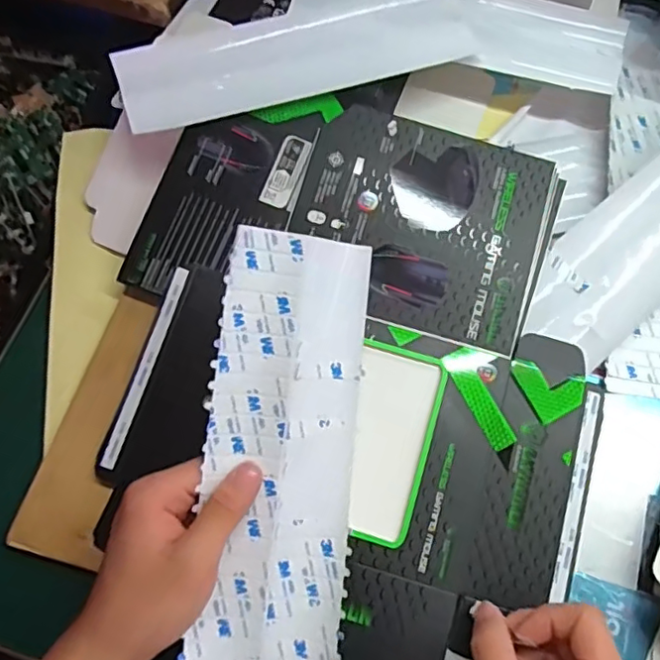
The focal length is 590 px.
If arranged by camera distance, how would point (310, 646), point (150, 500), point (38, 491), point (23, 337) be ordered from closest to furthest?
point (150, 500) < point (310, 646) < point (38, 491) < point (23, 337)

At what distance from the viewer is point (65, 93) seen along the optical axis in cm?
68.3

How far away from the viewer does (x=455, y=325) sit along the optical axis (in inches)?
16.36

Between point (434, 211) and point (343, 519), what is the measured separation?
0.22 meters

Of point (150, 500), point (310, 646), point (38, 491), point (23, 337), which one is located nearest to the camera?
point (150, 500)

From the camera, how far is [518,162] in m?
0.43

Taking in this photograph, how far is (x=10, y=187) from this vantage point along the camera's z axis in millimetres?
610

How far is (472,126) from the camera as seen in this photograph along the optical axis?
497 mm

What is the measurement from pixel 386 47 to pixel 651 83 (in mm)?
243

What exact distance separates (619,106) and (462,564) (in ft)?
1.32

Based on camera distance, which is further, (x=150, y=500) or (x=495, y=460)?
(x=495, y=460)

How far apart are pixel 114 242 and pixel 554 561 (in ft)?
1.33

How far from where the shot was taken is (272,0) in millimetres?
507

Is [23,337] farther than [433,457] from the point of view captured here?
Yes

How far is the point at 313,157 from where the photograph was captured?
0.45 meters

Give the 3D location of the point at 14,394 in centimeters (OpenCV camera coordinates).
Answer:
(-22.8, 4.6, 45.3)

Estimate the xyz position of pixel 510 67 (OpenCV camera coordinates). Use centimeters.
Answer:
(15.5, -22.4, 48.1)

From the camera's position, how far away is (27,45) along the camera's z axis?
687mm

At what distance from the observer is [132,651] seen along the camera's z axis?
12.69 inches

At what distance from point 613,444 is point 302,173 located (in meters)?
0.30

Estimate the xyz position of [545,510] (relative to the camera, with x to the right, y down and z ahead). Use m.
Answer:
(0.141, 0.117, 0.380)

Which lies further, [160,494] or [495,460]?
[495,460]

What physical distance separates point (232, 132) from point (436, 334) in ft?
0.72
